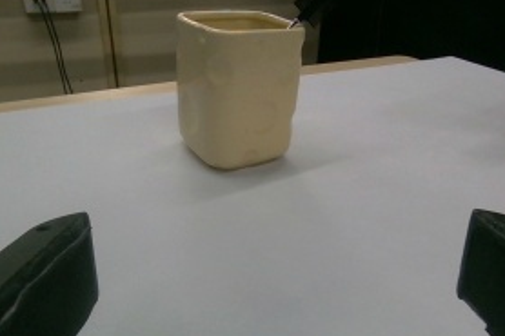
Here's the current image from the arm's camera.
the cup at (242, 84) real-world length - 13 centimeters.
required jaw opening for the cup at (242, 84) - 9 centimeters.
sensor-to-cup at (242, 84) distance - 28 centimeters.
